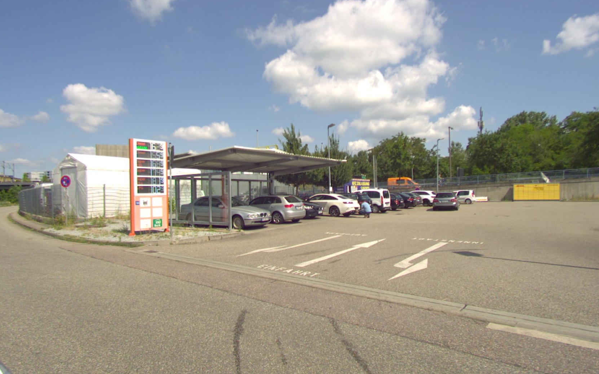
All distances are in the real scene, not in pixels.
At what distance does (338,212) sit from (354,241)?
10.4m

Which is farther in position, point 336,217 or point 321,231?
point 336,217

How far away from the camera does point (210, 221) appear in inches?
629

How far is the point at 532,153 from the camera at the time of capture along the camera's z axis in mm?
78991

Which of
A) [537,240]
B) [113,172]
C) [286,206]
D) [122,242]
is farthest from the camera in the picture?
[113,172]

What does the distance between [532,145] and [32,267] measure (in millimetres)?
90948

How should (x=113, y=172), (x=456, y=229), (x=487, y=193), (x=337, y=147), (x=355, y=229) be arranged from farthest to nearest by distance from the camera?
(x=487, y=193)
(x=337, y=147)
(x=113, y=172)
(x=355, y=229)
(x=456, y=229)

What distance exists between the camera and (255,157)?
16.7m

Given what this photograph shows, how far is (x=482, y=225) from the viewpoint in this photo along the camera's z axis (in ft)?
46.7

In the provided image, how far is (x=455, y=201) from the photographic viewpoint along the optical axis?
28186 millimetres

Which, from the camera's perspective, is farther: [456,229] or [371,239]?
[456,229]

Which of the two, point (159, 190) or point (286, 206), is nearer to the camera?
point (159, 190)

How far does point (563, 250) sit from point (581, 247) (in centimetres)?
94

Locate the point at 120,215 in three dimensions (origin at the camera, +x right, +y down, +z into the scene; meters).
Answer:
(-10.81, 1.64, 21.34)

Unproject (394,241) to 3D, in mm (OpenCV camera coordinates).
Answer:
(2906, 1634, 11194)

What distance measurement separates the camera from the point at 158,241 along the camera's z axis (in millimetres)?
11912

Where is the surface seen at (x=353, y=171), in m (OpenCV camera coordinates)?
(5.18, -1.44, 35.08)

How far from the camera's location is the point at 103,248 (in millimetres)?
11392

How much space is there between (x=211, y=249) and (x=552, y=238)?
999 centimetres

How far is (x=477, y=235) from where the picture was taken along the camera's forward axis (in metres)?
11.8

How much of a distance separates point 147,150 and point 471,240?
1171cm

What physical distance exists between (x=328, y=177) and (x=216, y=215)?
1880 centimetres

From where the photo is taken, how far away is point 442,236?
11857mm
